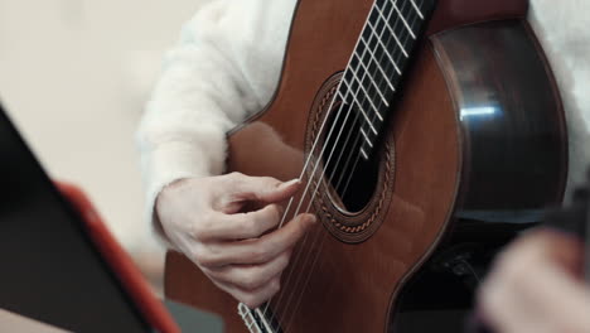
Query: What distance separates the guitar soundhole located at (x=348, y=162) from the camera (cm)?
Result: about 83.4 cm
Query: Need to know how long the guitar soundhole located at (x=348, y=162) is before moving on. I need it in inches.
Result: about 3.2 in
